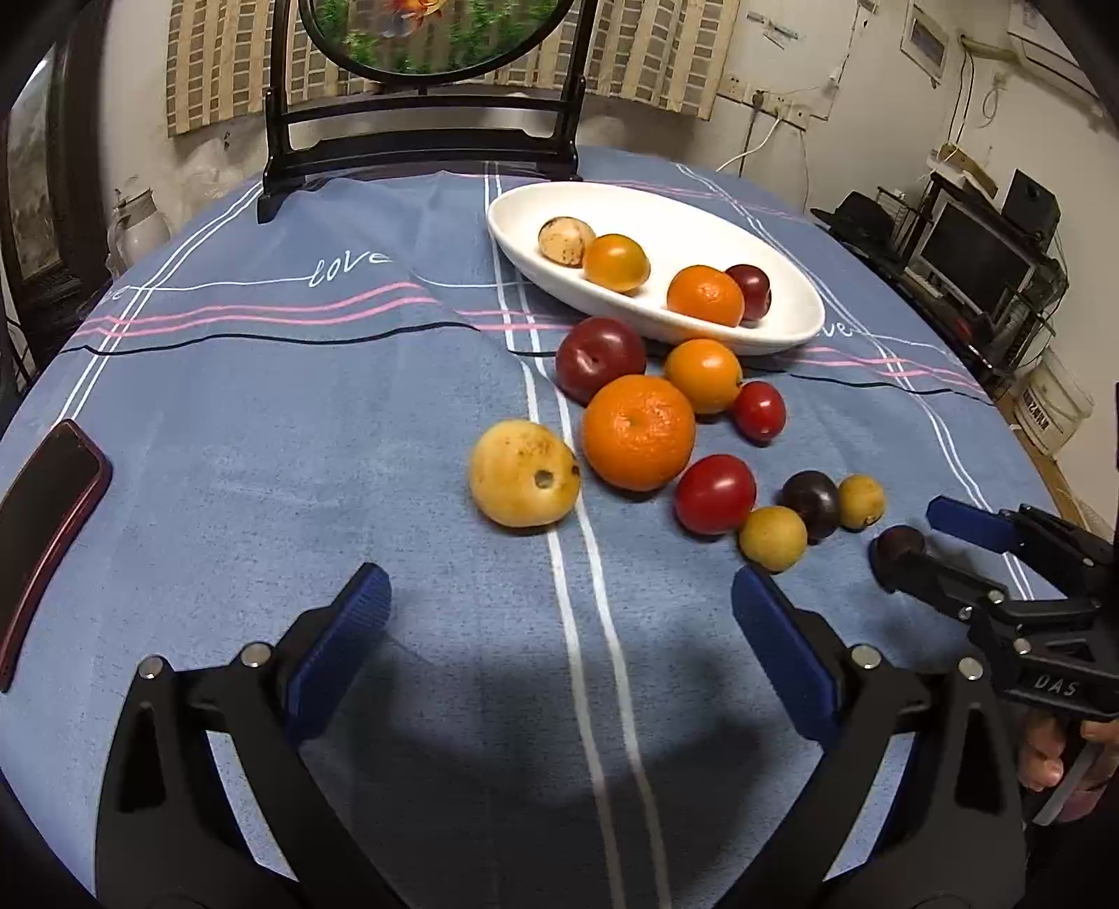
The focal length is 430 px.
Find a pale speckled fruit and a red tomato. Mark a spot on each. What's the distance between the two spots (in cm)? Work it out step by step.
Pale speckled fruit: pixel (526, 481), depth ≈ 13.6 cm
Red tomato: pixel (717, 490), depth ≈ 14.9 cm
Gap in the image plane ≈ 6.8 cm
Depth gap = 14.9 − 13.6 = 1.3 cm
Distance = √(gap in the image plane² + depth gap²) = √(6.8² + 1.3²) = 6.9 cm
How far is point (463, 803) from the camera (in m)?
0.087
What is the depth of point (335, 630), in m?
0.077
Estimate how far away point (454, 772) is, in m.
0.093
